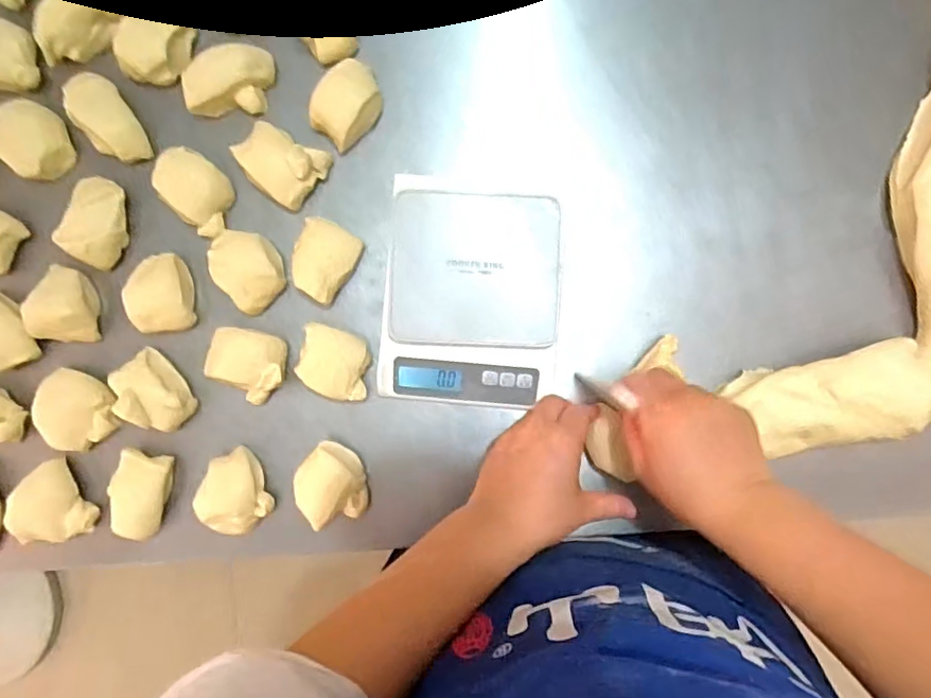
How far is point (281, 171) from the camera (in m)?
0.488
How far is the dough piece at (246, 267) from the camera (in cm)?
50.5
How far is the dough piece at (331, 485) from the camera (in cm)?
50.6
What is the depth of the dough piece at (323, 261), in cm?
50.1
